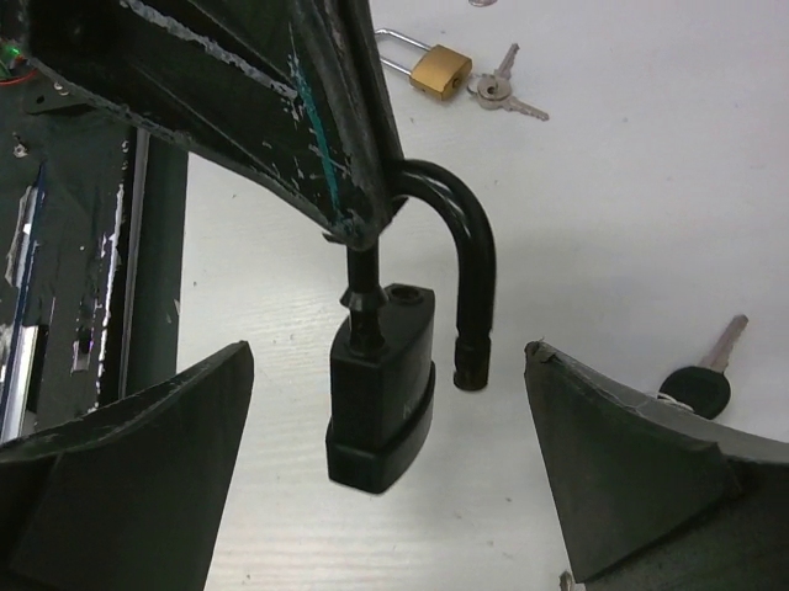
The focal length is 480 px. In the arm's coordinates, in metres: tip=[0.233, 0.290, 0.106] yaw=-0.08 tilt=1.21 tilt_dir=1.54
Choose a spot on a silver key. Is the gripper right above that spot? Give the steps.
Silver key: at (716, 360)
Going straight down, the gripper lands at: (388, 351)
Gap right in the image ≈ 0.142 m
Gap up in the image ≈ 0.011 m
Image right, in the arm's axes = (cos(yaw), sin(yaw)) = (cos(-0.08), sin(-0.08)) = (0.997, -0.080)
Image up, in the arm's axes = (-sin(yaw), cos(yaw)) = (0.080, 0.997)
Move = gap right × image right + gap up × image up = 0.142 × (0.997, -0.080) + 0.011 × (0.080, 0.997) = (0.142, 0.000) m
Goal = tip + move = (0.233, 0.290) + (0.142, 0.000) = (0.375, 0.290) m
Distance to move = √(0.142² + 0.000²) = 0.142 m
Lined up (within 0.02 m)? 0.142 ≥ 0.02, so no
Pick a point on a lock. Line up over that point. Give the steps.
Lock: at (441, 70)
Going straight down, the gripper lands at: (388, 351)
Gap right in the image ≈ 0.020 m
Gap up in the image ≈ 0.185 m
Image right, in the arm's axes = (cos(yaw), sin(yaw)) = (cos(-0.08), sin(-0.08)) = (0.997, -0.080)
Image up, in the arm's axes = (-sin(yaw), cos(yaw)) = (0.080, 0.997)
Move = gap right × image right + gap up × image up = 0.020 × (0.997, -0.080) + 0.185 × (0.080, 0.997) = (0.035, 0.183) m
Goal = tip + move = (0.233, 0.290) + (0.035, 0.183) = (0.268, 0.473) m
Distance to move = √(0.035² + 0.183²) = 0.186 m
Lined up already (within 0.02 m)? 0.186 ≥ 0.02, so no
